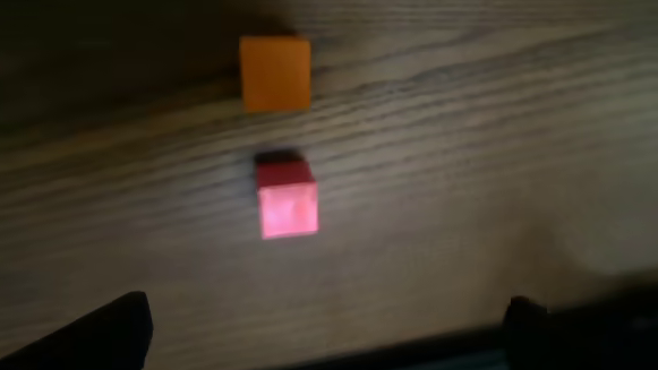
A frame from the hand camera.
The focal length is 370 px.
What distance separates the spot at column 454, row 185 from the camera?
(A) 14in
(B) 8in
(B)
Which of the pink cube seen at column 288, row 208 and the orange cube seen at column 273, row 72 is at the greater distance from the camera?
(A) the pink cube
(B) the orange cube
(A)
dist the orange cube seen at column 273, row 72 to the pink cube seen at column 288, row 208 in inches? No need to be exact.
2in.
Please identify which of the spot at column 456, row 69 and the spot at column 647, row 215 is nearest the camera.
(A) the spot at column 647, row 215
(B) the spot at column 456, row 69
(B)
